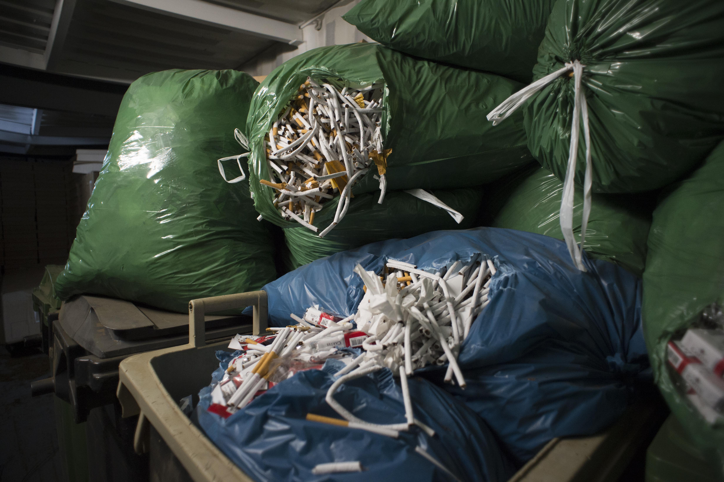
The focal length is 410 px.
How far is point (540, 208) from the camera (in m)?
0.78
